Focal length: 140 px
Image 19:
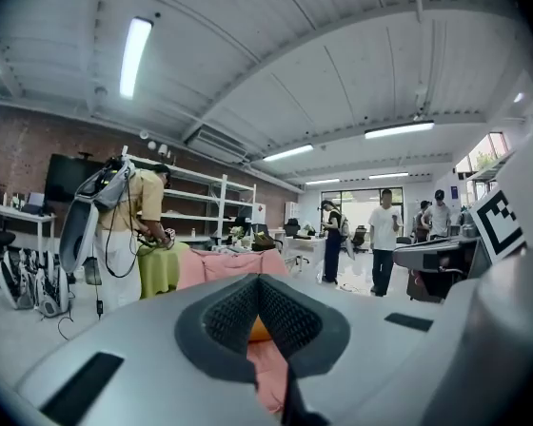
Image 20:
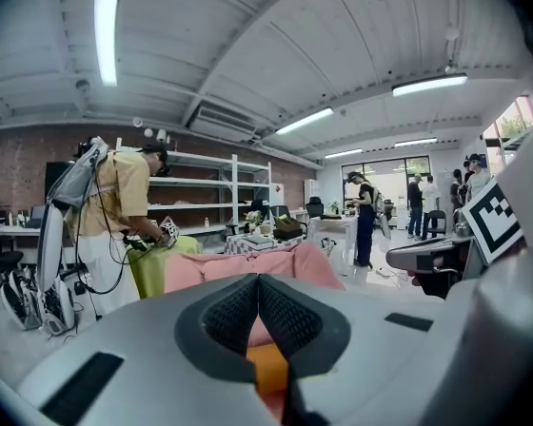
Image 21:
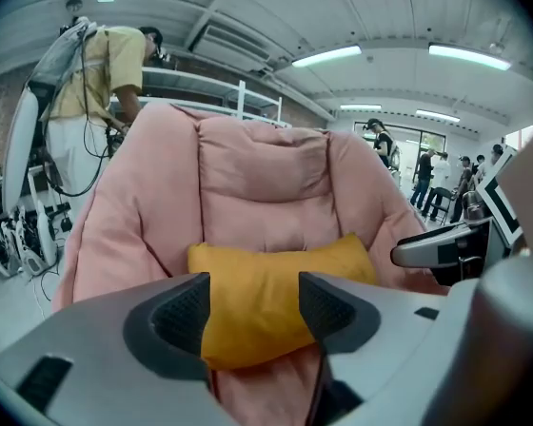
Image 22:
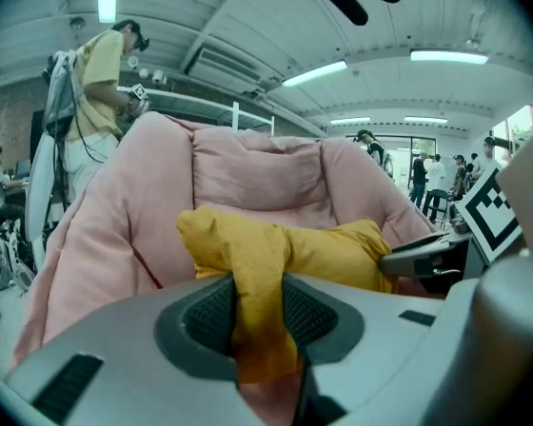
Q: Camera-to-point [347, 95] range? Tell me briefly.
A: It's roughly 9.0 feet from the lens.
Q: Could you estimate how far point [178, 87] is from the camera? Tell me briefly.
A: I'd say 5.9 feet.
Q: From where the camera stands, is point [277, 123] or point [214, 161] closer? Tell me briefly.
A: That's point [214, 161].
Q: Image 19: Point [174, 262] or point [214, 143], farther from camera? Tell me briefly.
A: Farther: point [214, 143]
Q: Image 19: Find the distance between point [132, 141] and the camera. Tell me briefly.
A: Close to 6.2 feet.
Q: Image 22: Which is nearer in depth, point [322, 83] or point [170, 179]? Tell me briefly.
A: Point [170, 179] is the nearer one.
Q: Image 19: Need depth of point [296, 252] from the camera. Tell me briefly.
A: Looks like 7.8 feet.
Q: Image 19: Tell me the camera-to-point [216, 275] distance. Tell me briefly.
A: I'd say 2.4 feet.
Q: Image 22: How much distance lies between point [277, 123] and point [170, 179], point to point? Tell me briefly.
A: The distance is about 14.5 feet.
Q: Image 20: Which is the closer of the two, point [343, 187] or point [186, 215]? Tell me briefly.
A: Point [186, 215], by the look of it.
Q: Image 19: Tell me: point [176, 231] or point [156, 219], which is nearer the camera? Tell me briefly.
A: Point [156, 219] is closer.
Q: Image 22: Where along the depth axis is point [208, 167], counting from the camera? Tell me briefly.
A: That's 0.9 feet.
